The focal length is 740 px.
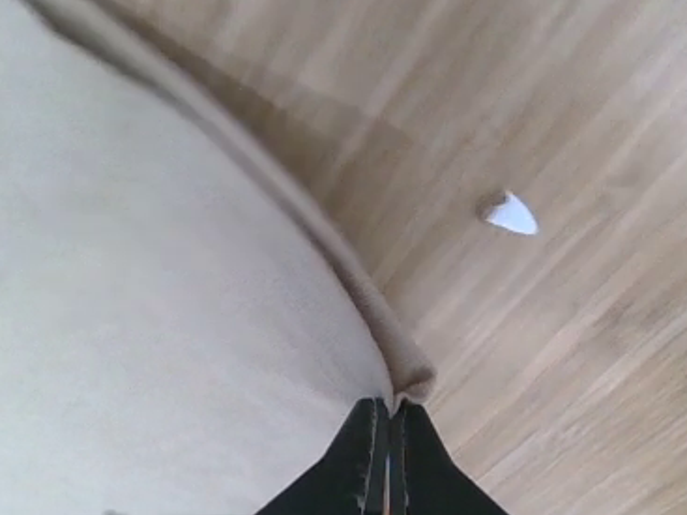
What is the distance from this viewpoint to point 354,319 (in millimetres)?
178

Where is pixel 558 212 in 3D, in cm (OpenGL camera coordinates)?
(4.6, 0.9, -15.4)

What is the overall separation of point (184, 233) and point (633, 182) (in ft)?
0.33

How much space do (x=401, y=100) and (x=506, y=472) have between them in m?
0.11

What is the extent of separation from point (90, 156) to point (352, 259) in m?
0.06

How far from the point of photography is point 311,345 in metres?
0.19

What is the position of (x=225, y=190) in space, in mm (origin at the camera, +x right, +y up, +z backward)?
(-25, 14, -165)

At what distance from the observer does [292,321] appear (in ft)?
0.60

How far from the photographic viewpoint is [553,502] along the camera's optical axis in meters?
0.21

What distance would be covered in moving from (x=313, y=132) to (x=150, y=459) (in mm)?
129

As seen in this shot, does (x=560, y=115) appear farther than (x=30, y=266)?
No

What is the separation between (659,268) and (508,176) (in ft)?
0.13

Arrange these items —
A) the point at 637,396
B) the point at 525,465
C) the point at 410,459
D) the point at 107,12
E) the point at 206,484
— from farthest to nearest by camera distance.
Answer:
the point at 206,484, the point at 525,465, the point at 637,396, the point at 107,12, the point at 410,459

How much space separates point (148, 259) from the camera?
0.18 meters

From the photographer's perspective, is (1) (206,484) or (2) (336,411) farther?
(1) (206,484)

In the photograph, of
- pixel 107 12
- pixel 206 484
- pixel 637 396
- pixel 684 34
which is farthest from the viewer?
pixel 206 484

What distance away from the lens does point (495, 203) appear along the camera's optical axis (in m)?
0.16

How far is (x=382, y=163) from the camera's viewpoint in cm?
15.7

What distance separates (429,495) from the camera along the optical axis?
9.0cm

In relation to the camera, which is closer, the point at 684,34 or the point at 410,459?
the point at 410,459

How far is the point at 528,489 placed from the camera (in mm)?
205

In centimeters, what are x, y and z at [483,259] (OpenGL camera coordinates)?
(3.2, -0.1, -16.5)

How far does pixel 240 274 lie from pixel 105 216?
33mm
